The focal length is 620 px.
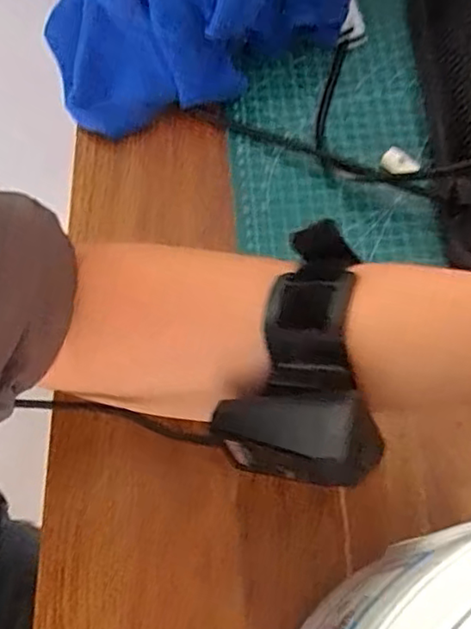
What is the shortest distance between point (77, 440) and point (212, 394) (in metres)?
0.119

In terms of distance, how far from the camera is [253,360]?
273mm

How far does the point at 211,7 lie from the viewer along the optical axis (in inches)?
17.37

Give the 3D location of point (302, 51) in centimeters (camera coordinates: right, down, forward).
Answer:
(4.9, -19.4, 49.5)

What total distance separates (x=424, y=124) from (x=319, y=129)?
7.4 centimetres

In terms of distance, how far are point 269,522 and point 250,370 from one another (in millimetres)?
121

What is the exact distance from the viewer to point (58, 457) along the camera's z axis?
36.2 cm

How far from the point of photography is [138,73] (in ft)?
1.540

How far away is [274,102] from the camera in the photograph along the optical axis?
0.483m

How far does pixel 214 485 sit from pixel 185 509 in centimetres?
2.2

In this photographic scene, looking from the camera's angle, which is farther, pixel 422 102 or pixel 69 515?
pixel 422 102

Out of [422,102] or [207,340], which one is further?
[422,102]

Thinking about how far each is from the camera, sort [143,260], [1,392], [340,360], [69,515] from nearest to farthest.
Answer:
[340,360] < [1,392] < [143,260] < [69,515]

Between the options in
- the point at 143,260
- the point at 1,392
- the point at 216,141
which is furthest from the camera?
the point at 216,141

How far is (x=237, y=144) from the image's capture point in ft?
1.526

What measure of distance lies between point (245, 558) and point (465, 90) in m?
0.357

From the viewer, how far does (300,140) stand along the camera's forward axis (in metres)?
0.467

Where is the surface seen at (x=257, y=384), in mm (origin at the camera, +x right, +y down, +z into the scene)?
(9, 33, 275)

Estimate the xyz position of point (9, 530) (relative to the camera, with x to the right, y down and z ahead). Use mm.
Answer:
(-182, 175, 477)

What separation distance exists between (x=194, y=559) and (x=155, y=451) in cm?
6.6

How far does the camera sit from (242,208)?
0.440 meters

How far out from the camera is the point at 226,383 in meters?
0.282

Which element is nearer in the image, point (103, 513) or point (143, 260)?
point (143, 260)
